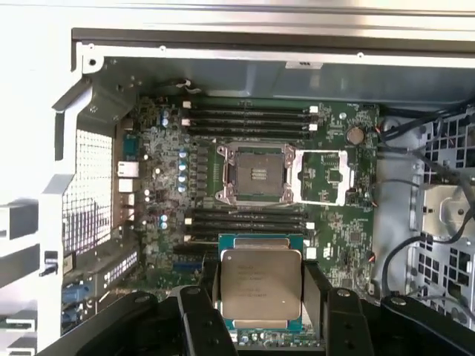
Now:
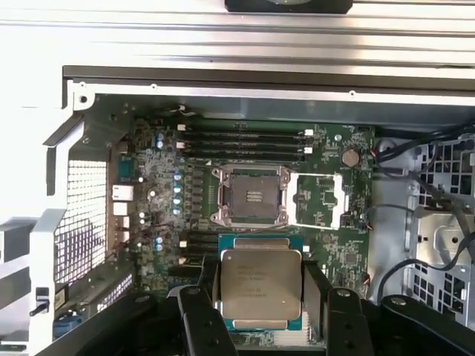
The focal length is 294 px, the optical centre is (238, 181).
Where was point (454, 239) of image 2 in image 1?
[460, 211]
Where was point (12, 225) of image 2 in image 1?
[17, 204]
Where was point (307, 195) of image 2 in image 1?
[312, 173]
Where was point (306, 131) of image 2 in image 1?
[311, 108]
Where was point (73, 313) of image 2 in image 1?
[80, 282]
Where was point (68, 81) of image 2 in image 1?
[77, 44]
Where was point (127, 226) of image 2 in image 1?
[132, 204]
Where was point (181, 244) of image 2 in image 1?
[186, 221]
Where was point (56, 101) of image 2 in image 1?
[65, 64]
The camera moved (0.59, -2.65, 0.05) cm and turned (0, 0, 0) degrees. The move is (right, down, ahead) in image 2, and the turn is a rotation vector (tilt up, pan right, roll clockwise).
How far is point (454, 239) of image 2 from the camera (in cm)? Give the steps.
In image 1: (460, 211)
Lens distortion: small
With the camera's turn undone = (460, 211) rotated by (0, 0, 0) degrees = (460, 211)
Parallax in y = 211 − 239 = -28 px
Pixels from centre = 211 − 181 = 30 px
Depth = (focal length × move down − pixels from centre × move ahead) / parallax = (294 × (-2.65) − 30 × 0.05) / (-28) = (-779.1 − 1.5) / (-28) = -780.6 / (-28) = 27.9 cm
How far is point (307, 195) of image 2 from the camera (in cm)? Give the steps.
In image 1: (312, 173)
Lens distortion: small
With the camera's turn undone = (312, 173) rotated by (0, 0, 0) degrees = (312, 173)
Parallax in y = 173 − 195 = -22 px
Pixels from centre = 173 − 181 = -8 px
Depth = (focal length × move down − pixels from centre × move ahead) / parallax = (294 × (-2.65) − (-8) × 0.05) / (-22) = (-779.1 − (-0.4)) / (-22) = -778.7 / (-22) = 35.4 cm
